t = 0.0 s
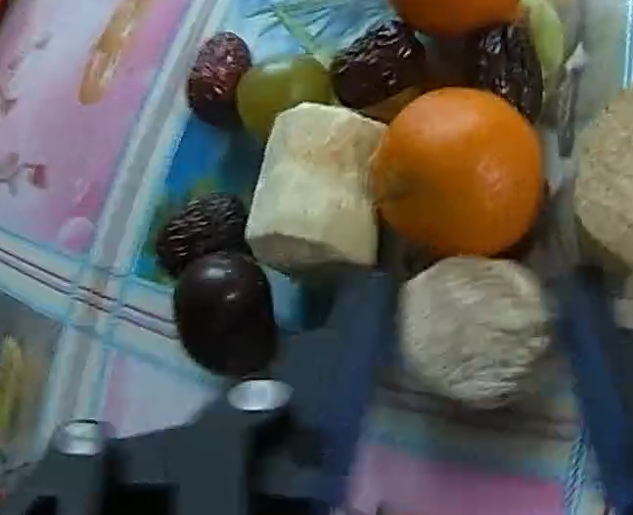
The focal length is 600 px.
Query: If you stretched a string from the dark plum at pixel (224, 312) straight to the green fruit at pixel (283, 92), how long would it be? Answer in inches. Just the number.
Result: 2.2
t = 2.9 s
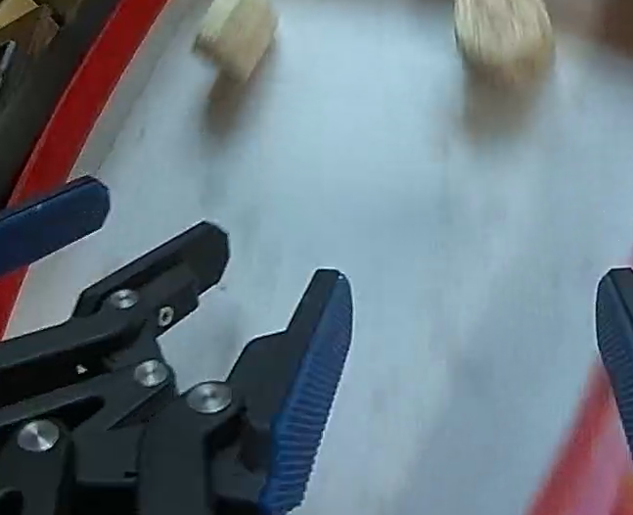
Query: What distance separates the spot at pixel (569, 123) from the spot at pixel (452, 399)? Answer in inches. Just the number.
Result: 3.4
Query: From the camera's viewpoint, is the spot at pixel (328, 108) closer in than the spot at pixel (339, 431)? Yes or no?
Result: no
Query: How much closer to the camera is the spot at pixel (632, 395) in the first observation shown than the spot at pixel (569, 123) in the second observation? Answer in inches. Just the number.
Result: 3.3
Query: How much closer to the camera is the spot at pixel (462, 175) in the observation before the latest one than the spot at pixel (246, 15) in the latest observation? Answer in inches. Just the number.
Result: 3.3
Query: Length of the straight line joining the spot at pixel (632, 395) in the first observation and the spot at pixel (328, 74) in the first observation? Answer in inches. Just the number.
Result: 4.2
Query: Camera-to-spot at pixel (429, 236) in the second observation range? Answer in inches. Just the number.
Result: 6.7
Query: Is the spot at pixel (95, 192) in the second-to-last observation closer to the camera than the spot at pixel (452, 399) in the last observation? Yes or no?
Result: no
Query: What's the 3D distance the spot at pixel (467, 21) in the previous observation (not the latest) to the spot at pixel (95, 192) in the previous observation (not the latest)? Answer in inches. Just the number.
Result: 5.2
